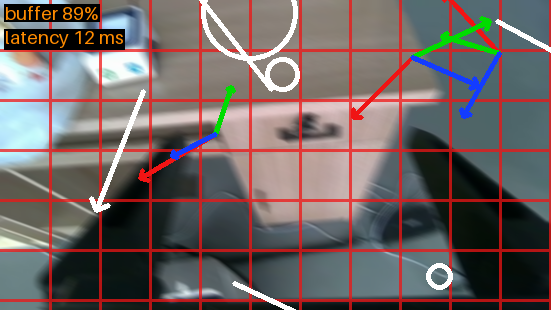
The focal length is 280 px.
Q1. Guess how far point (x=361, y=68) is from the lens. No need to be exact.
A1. 46 centimeters

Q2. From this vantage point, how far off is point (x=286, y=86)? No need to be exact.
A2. 44 centimeters

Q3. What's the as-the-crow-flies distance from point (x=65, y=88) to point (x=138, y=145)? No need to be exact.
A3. 14 centimeters

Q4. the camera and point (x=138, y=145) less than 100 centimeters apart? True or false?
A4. True

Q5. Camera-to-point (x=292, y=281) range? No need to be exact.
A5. 94 centimeters

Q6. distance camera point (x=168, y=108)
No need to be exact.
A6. 44 centimeters

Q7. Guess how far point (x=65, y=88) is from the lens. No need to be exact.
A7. 45 centimeters

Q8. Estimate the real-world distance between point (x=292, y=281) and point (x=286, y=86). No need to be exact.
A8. 73 centimeters

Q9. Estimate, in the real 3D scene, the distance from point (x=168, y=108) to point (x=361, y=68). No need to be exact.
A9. 31 centimeters

